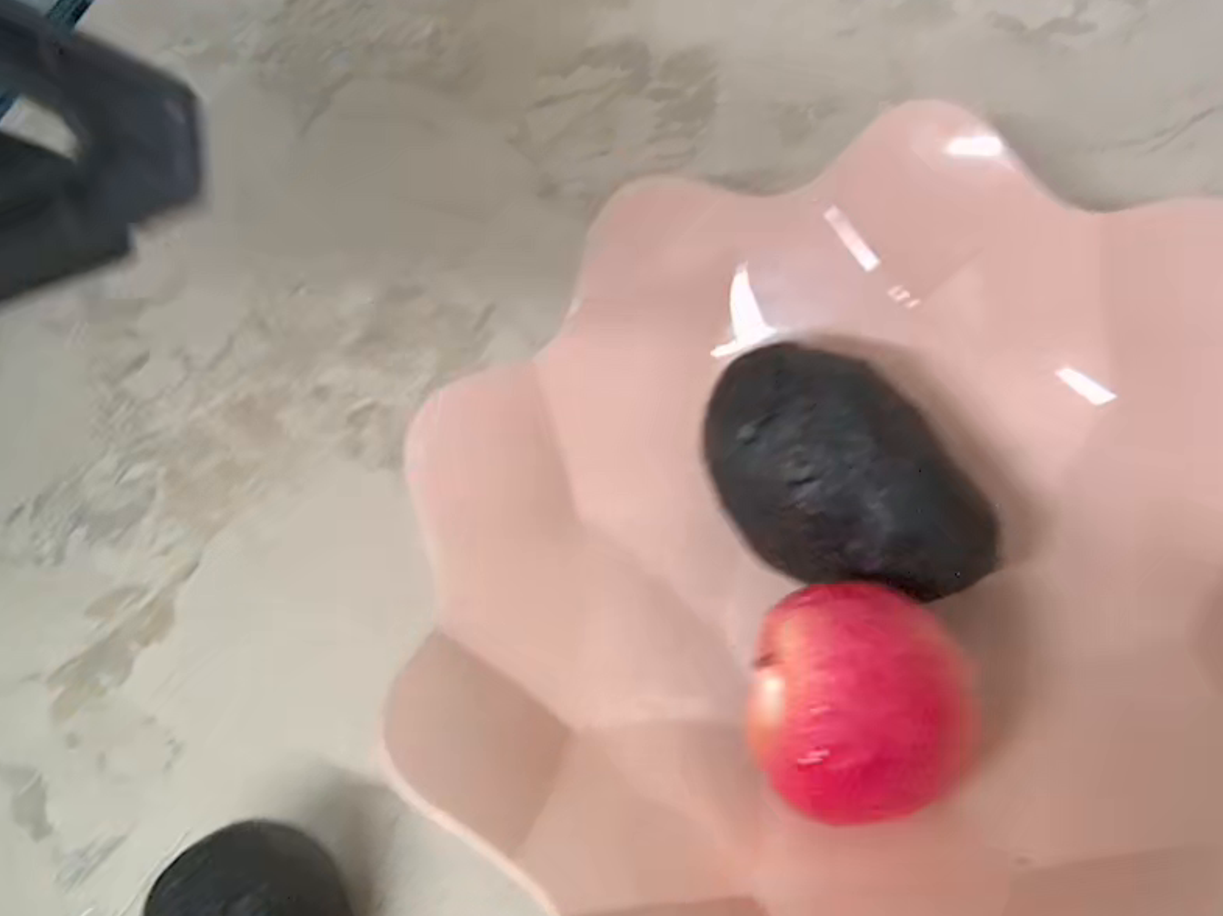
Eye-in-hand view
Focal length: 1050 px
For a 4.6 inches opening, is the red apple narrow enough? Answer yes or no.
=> yes
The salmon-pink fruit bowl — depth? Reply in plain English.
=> Roughly 10.4 inches from the viewpoint.
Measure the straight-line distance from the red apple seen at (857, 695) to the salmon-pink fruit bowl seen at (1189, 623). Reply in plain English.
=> Estimated: 3.6 inches.
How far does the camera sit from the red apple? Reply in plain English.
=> Roughly 9.5 inches.
